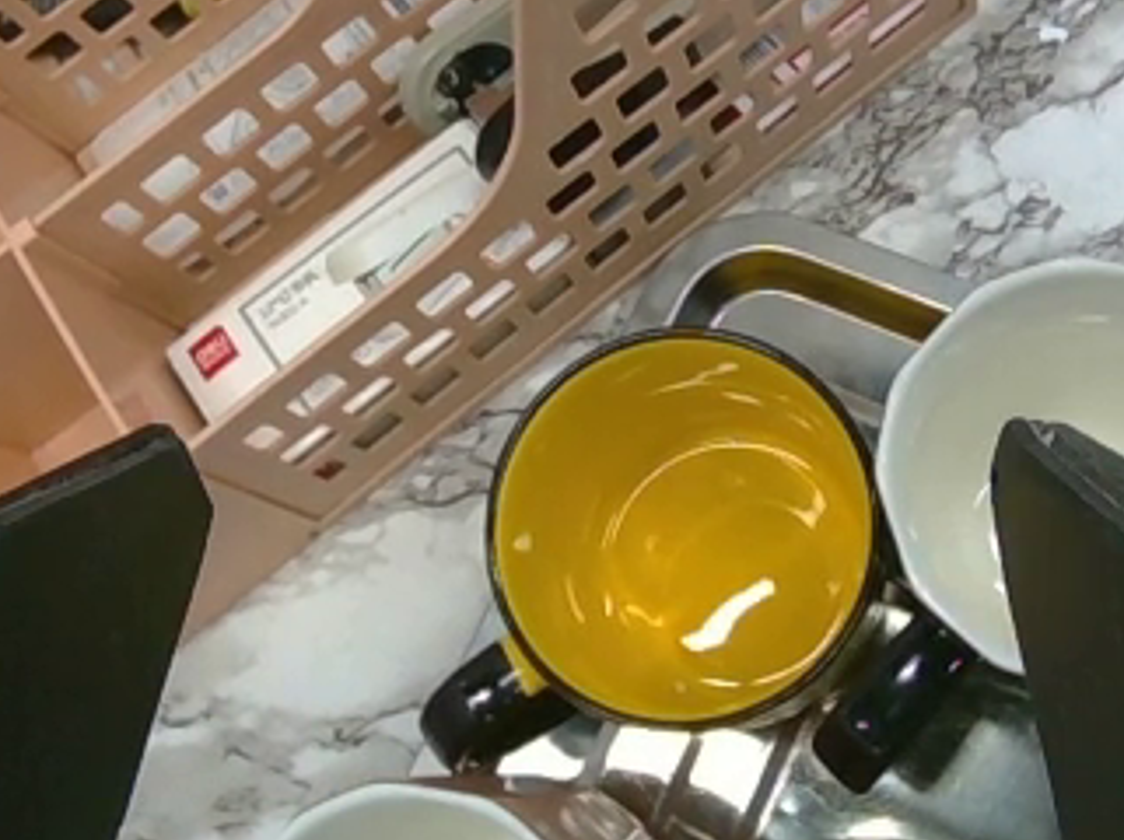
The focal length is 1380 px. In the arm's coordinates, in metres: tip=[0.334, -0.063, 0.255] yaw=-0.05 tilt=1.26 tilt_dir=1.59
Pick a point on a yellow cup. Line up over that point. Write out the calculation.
Yellow cup: pixel (684, 526)
Where the gripper would land: (795, 667)
Error right in the picture ≈ -0.029 m
Error up in the picture ≈ 0.039 m
Picture right, in the arm's axes = (cos(yaw), sin(yaw)) = (cos(-0.05), sin(-0.05)) = (0.999, -0.050)
Picture up, in the arm's axes = (-sin(yaw), cos(yaw)) = (0.050, 0.999)
Move = error right · picture right + error up · picture up = -0.029 · (0.999, -0.050) + 0.039 · (0.050, 0.999) = (-0.027, 0.040) m
Target = tip + move = (0.334, -0.063) + (-0.027, 0.040) = (0.307, -0.023) m
Length of the move = √((-0.027)² + 0.040²) = 0.048 m
Already lined up (within 0.02 m)? 0.048 ≥ 0.02, so no
